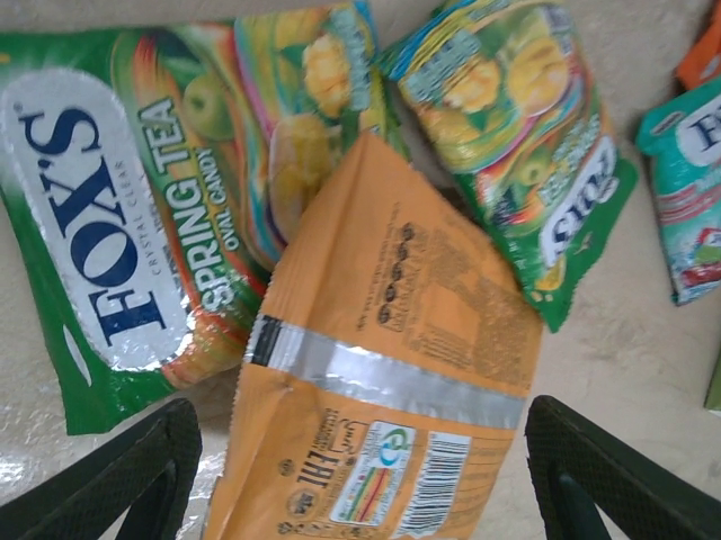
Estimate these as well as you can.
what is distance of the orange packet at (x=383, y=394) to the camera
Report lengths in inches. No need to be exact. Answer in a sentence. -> That's 6 inches.
